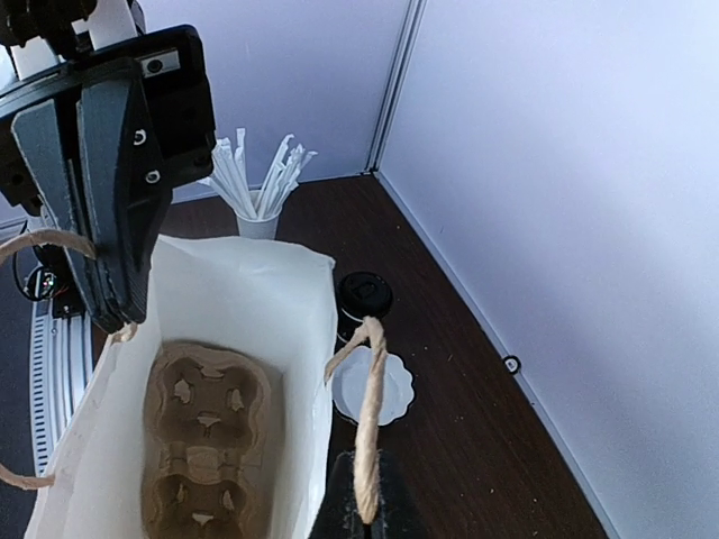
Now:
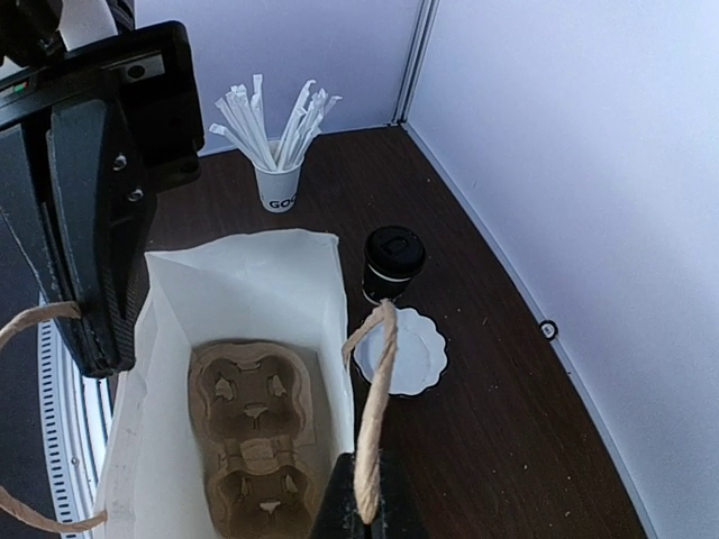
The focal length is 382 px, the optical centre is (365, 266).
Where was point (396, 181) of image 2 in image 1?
[367, 228]
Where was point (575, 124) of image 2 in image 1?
[532, 173]
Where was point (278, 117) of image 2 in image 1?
[259, 168]
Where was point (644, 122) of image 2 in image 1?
[593, 170]
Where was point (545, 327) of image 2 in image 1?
[508, 362]
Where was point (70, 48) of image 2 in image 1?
moved
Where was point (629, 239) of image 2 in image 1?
[582, 278]
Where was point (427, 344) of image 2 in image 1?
[395, 379]
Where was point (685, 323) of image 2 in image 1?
[637, 352]
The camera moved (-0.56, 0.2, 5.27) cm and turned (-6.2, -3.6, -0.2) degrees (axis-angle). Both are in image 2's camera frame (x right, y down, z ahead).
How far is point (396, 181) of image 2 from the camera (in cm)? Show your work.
In image 1: (367, 228)
Lens distortion: small
Without the rotation = (367, 228) rotated by (6.2, 3.6, 0.2) degrees = (392, 186)
Disparity in y = 186 - 181 = 5 px, too small to triangulate
Depth by eye ~ 77.7 cm
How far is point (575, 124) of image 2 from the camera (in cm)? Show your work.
In image 1: (532, 173)
Lens distortion: too large to triangulate
Depth by eye ~ 49.8 cm
